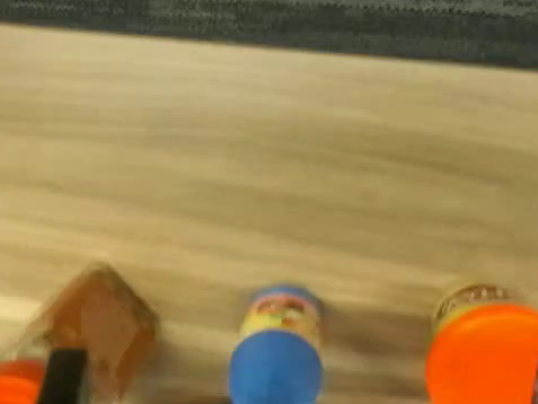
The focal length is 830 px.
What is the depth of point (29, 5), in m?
1.397
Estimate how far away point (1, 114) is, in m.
0.347
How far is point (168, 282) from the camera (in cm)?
35.5
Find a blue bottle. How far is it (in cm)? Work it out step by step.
Location: (275, 369)
Edge pixels: (229, 378), (320, 378)
Size in the image = 320 - 229 = 91 px
True size ≈ 3.1 cm
Depth = focal length * true size / size in the image = 830 * 3.1 / 91 = 28.3 cm
